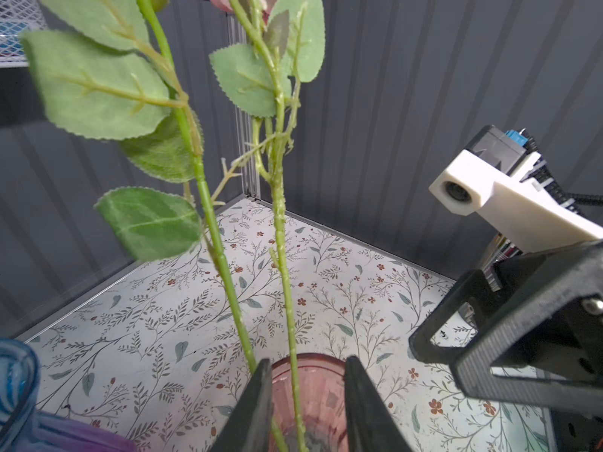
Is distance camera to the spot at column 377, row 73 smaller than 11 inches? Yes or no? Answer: No.
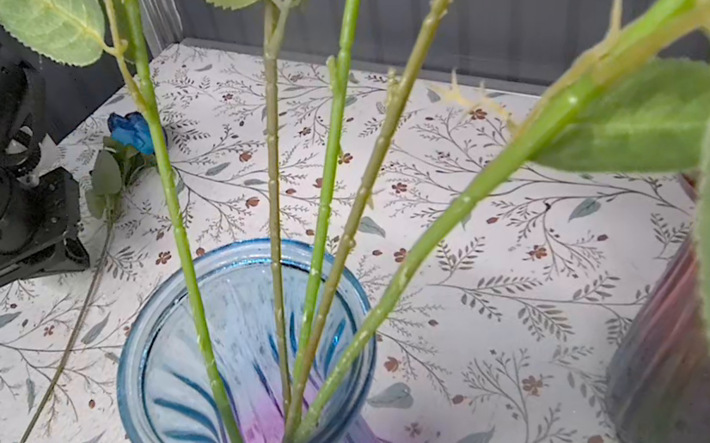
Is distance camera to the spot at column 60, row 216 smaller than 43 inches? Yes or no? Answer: Yes.
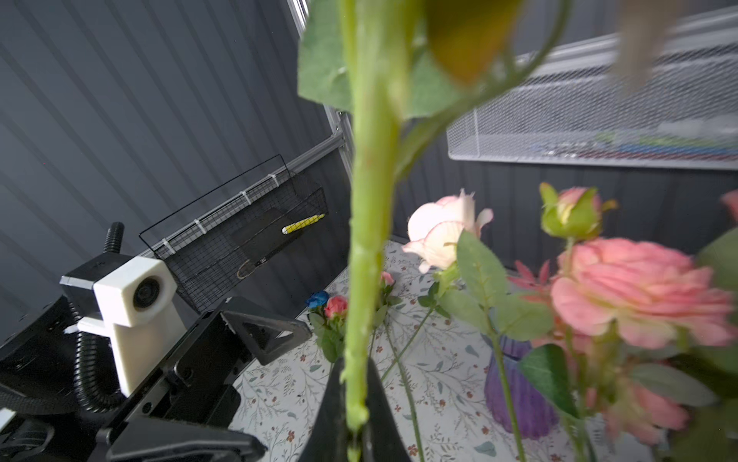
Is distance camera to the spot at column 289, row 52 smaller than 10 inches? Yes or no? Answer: No.
